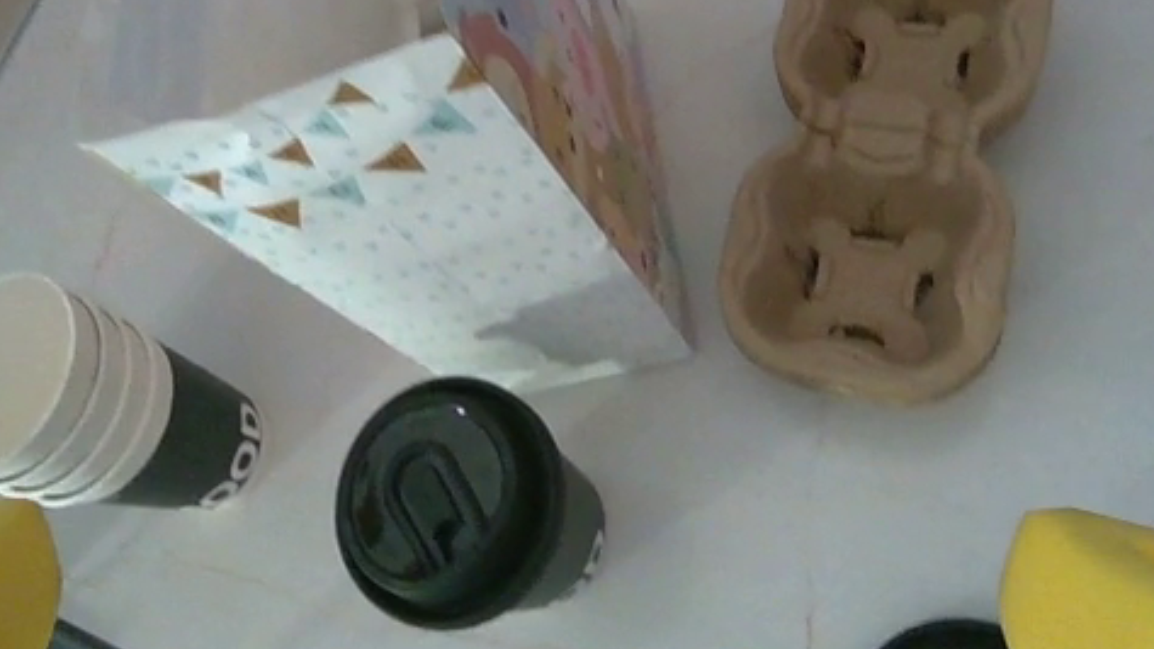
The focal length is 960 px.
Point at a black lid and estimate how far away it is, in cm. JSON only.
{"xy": [453, 475], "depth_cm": 33.1}
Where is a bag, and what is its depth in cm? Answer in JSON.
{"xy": [453, 178], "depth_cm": 27.5}
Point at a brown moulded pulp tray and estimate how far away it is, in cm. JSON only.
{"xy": [873, 227], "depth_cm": 40.7}
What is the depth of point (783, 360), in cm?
36.1
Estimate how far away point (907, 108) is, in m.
0.381
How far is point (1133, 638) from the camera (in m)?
0.075
